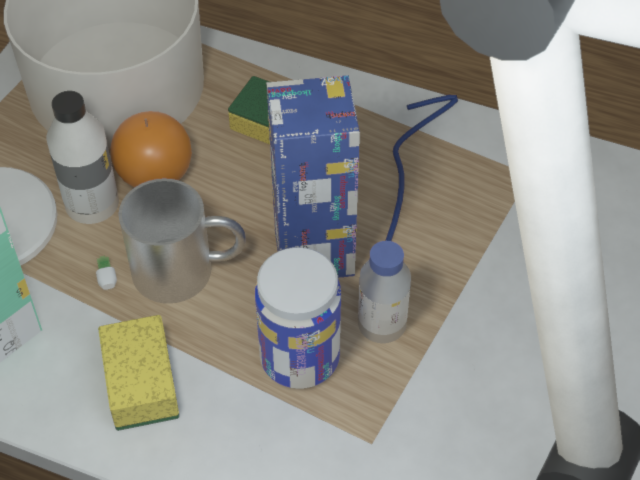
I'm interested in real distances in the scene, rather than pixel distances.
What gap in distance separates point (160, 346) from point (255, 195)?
226 mm

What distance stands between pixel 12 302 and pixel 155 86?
0.280 metres

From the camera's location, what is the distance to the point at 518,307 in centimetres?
117.9

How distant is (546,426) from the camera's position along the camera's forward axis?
3.614 ft

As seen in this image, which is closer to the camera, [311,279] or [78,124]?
[311,279]

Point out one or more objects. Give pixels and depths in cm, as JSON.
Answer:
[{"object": "plug", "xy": [105, 273], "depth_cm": 118.8}, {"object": "bottle", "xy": [81, 160], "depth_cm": 116.4}]

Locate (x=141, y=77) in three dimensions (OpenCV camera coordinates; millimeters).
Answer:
(-179, -163, 1227)

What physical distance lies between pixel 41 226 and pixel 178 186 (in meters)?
0.163

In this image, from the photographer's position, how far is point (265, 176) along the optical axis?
4.191ft

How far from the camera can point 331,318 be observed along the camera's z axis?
1.051 m

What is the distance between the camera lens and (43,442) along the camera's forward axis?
109.3 centimetres

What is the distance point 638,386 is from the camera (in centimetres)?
112.6

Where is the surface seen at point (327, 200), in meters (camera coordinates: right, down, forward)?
(0.007, -0.035, 1.100)

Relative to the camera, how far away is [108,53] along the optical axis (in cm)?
138.1

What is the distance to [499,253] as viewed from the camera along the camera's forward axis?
121.7 centimetres

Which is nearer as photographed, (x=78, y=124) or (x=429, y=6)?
(x=78, y=124)

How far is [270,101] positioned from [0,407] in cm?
37.3
